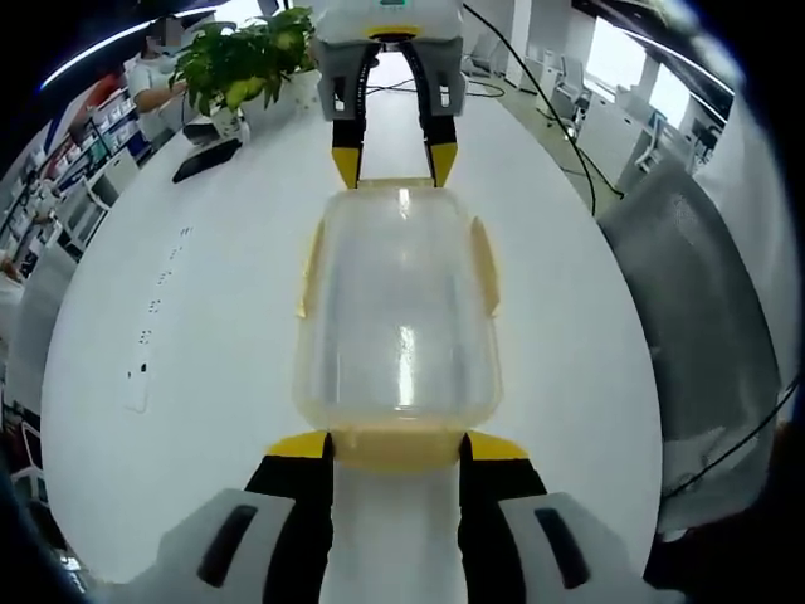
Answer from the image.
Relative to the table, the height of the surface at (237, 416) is 0.0 cm.
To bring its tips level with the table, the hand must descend 6.5 cm.
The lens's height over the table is 19.8 cm.
